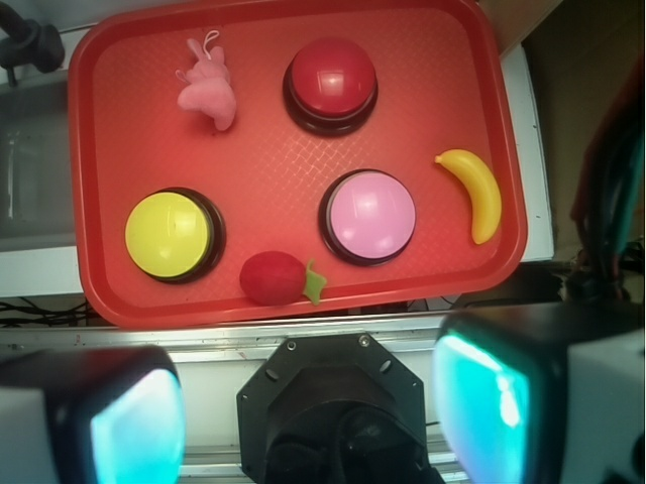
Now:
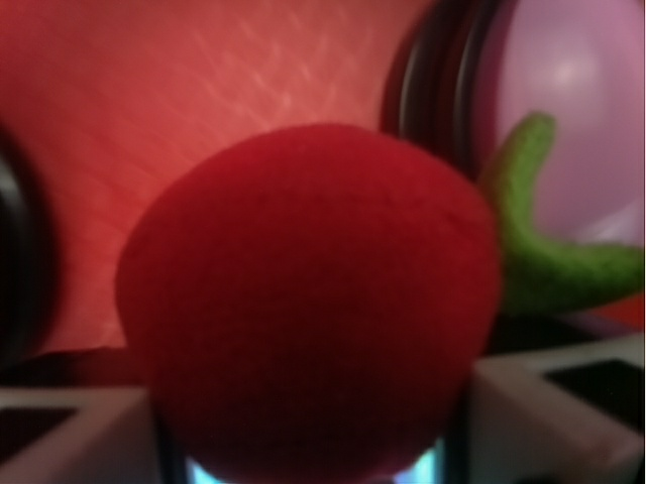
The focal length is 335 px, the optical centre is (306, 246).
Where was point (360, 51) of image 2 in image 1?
[310, 191]
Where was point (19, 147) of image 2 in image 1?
[216, 209]
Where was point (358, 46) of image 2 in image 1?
[310, 189]
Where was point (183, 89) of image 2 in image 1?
[261, 198]
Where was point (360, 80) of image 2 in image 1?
[310, 198]
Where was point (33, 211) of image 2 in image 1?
[219, 226]
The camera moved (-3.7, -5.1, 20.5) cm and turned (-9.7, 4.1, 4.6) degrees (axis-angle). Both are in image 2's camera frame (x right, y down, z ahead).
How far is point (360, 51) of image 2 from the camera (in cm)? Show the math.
In image 1: (310, 191)
Lens distortion: small
With the camera's turn undone = (310, 191) rotated by (9.7, -4.1, -4.6) degrees = (279, 131)
Parallax in x = 279 - 360 = -81 px
Pixels from centre = 279 - 306 = -27 px
Depth = (focal length × move right - pixels from centre × move ahead) / parallax = (335 × (-3.7) - (-27) × 20.5) / (-81) = (-1239.5 - (-553.5)) / (-81) = -686 / (-81) = 8.5 cm
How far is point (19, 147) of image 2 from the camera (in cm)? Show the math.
In image 1: (216, 209)
Lens distortion: too large to triangulate
Estimated depth ≈ 7.2 cm
